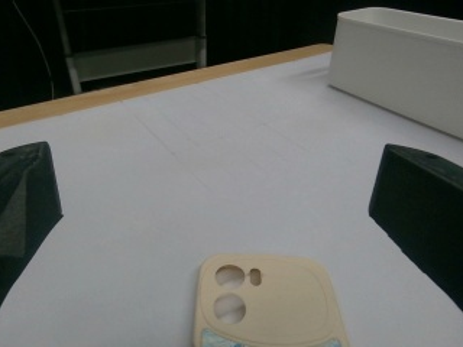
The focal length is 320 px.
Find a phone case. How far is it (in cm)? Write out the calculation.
Position in the image: (269, 304)
Endpoints: (196, 300), (336, 300)
Size in the image = 336 − 196 = 140 px
True size ≈ 8.4 cm
Distance from the camera = focal length × true size / size in the image = 320 × 8.4 / 140 = 19.2 cm
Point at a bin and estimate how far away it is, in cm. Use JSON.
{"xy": [427, 65], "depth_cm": 33.8}
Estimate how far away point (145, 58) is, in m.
1.82
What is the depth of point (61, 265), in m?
0.21
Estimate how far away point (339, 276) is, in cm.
20.8
